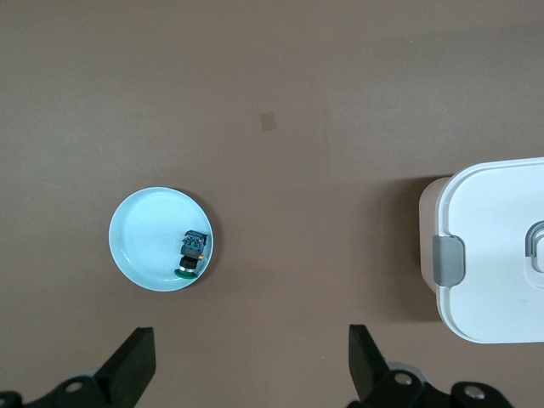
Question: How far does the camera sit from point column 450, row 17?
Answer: 53 cm.

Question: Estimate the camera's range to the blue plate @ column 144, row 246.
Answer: 59 cm.

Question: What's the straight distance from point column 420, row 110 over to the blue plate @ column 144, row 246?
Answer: 53 cm.

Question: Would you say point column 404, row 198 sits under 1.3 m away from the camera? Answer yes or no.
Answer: Yes.

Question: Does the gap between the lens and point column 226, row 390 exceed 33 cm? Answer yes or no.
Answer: Yes.

